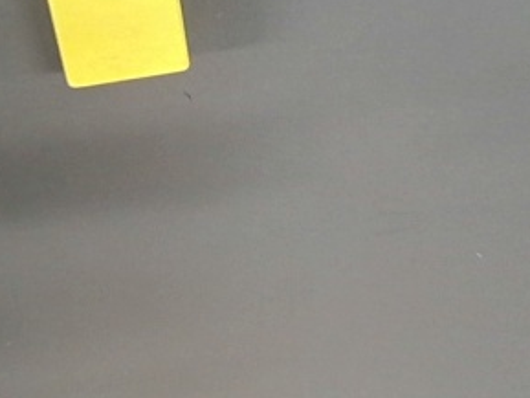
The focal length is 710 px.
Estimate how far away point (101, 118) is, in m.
0.344
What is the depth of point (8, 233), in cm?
36.8
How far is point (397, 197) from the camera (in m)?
0.376
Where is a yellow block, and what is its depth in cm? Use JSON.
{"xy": [114, 6], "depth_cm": 27.7}
